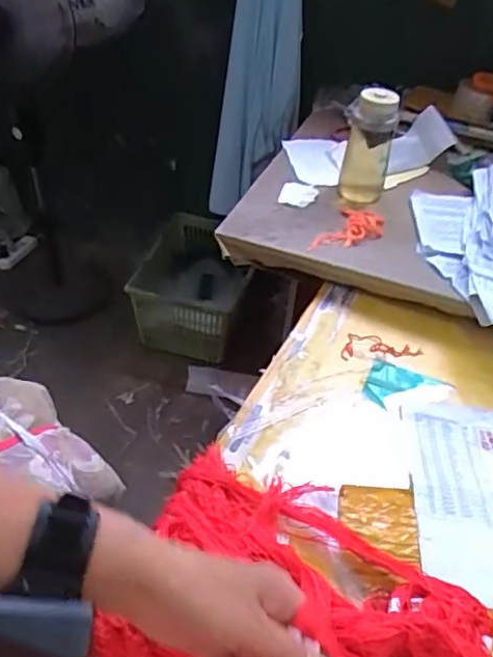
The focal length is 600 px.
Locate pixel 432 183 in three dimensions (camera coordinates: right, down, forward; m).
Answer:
(0.363, -0.283, 1.180)

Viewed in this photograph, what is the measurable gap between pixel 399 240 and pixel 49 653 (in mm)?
858

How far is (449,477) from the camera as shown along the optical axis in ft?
2.382

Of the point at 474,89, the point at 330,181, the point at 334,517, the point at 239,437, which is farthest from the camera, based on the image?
the point at 474,89

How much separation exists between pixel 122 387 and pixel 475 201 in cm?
93.8

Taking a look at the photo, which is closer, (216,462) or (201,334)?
(216,462)

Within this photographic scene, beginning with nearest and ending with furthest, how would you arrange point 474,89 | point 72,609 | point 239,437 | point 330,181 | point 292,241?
1. point 72,609
2. point 239,437
3. point 292,241
4. point 330,181
5. point 474,89

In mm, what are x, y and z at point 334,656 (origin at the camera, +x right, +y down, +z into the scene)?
(58, 215, 380)

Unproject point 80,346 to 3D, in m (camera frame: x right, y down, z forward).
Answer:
(-0.477, 0.051, 1.710)

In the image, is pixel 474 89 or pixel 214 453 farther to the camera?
pixel 474 89

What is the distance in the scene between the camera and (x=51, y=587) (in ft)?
1.068

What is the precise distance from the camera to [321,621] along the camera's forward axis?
38.5cm

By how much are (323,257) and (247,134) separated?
80.4 cm

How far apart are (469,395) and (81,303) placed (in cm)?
122.8

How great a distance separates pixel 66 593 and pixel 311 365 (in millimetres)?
574

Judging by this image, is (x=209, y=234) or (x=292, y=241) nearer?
(x=292, y=241)

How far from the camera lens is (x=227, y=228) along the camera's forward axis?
991mm

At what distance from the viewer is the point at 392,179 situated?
1.202 meters

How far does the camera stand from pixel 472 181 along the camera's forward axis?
117.7cm

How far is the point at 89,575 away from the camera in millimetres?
335

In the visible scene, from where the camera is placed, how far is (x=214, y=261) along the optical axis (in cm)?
175.5

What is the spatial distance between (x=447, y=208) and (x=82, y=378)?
101.2cm

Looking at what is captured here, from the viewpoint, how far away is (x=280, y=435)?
0.744 m
